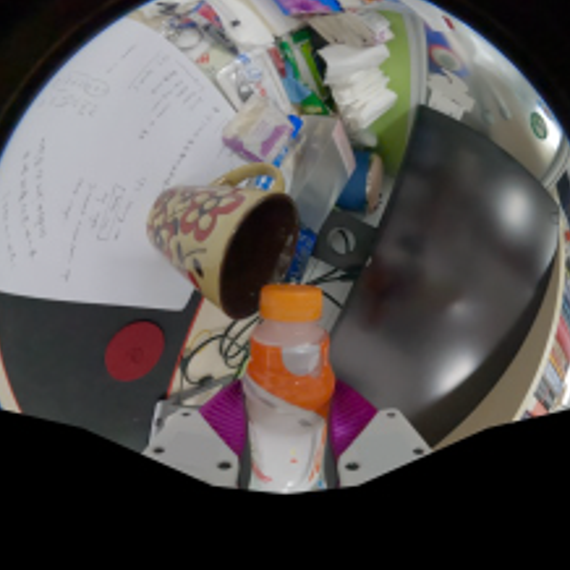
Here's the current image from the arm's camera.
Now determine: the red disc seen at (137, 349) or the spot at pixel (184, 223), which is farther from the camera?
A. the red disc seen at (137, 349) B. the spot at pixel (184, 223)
A. the red disc seen at (137, 349)
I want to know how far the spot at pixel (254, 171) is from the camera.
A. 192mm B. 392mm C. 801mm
A. 192mm
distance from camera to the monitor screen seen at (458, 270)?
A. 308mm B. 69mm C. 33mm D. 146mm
A. 308mm
